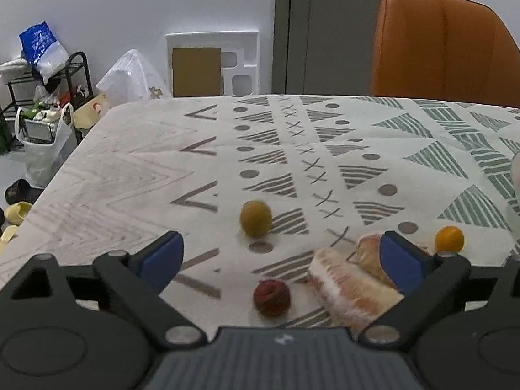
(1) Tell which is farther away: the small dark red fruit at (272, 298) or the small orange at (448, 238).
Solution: small orange
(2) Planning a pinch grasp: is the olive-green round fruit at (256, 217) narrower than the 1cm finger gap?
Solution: Nope
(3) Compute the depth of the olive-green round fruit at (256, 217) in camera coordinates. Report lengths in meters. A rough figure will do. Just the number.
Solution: 0.25
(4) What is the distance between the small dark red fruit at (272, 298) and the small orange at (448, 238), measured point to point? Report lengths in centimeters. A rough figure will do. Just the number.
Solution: 15
